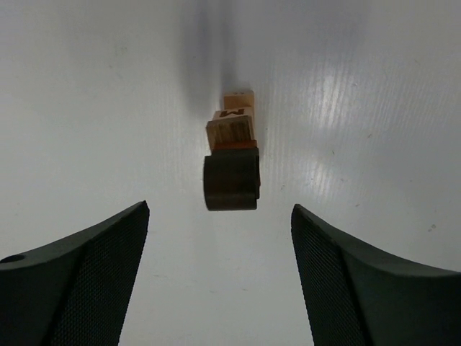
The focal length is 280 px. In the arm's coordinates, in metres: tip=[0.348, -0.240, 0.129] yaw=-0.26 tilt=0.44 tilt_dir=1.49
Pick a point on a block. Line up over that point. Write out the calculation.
Block: pixel (234, 100)
Spot straight below the gripper: (223, 185)
Offset right in the picture ≈ -0.001 m
Offset up in the picture ≈ 0.036 m
Picture right, in the arm's axes = (cos(yaw), sin(yaw)) = (cos(-0.26), sin(-0.26)) = (0.966, -0.257)
Picture up, in the arm's axes = (-sin(yaw), cos(yaw)) = (0.257, 0.966)
Move = offset right × picture right + offset up × picture up = -0.001 × (0.966, -0.257) + 0.036 × (0.257, 0.966) = (0.008, 0.035) m
New position = tip + move = (0.348, -0.240) + (0.008, 0.035) = (0.356, -0.205) m
Length of the move = √(0.008² + 0.035²) = 0.036 m
Lined up before the move (within 0.02 m)? 0.036 ≥ 0.02, so no
